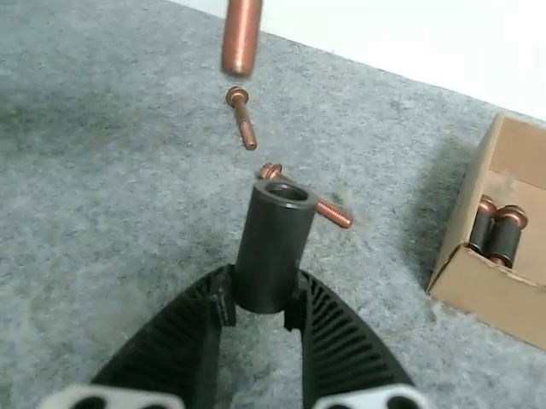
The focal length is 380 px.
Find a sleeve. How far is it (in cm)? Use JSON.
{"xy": [272, 242], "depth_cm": 10.5}
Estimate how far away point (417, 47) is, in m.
0.412
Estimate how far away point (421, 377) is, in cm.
19.3
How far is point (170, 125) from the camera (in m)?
0.320
